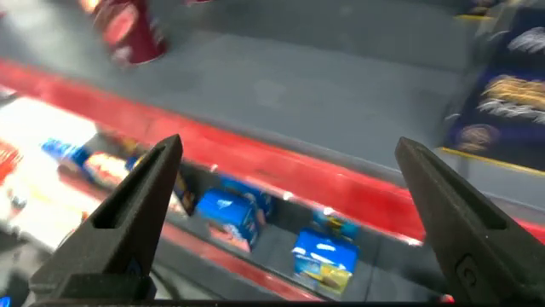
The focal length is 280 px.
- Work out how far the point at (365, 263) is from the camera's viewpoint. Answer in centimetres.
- Roughly 55.8 cm.
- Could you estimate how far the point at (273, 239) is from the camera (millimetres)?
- Roughly 611 mm.
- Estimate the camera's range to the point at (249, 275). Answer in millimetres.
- Roughly 612 mm.
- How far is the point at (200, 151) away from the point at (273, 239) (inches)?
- Roughly 15.6 in.
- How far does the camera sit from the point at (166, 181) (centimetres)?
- Roughly 10.3 cm.
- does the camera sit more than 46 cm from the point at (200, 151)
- No.
